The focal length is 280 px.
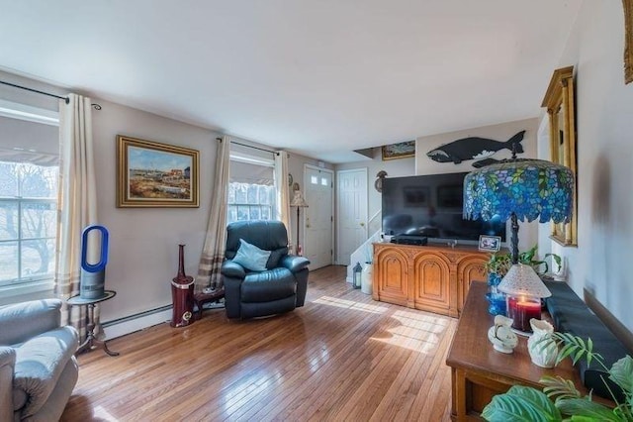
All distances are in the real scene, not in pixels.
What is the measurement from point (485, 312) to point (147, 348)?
270 centimetres

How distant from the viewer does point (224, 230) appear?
11.6ft

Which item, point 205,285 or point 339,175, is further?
point 339,175

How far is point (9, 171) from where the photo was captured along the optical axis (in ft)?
7.36

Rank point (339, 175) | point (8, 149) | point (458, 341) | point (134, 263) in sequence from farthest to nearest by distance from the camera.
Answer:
point (339, 175) > point (134, 263) > point (8, 149) > point (458, 341)

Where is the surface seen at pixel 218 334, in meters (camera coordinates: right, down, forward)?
(-0.98, 1.22, 2.76)

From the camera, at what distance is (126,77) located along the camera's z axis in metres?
2.23

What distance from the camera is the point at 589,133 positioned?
131 centimetres

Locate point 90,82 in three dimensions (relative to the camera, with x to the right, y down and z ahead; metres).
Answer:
(-1.89, -1.07, 2.32)

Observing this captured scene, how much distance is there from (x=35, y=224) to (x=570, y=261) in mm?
3995

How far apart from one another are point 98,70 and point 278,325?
108 inches

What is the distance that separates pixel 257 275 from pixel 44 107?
240 cm

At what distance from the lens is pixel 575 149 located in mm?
1497

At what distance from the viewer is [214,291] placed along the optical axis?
10.6 ft

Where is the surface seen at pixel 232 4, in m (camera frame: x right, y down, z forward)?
(-0.43, -1.07, 1.44)

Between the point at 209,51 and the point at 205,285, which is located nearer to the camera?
the point at 209,51

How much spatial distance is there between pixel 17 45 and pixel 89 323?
2167mm

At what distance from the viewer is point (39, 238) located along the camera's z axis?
7.89ft

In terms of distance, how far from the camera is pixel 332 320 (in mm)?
3096

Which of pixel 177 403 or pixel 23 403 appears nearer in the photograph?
pixel 23 403

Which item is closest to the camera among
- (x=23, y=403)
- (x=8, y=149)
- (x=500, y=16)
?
(x=23, y=403)

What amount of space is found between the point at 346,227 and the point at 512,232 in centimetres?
459

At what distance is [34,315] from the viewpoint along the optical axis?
1.74 meters
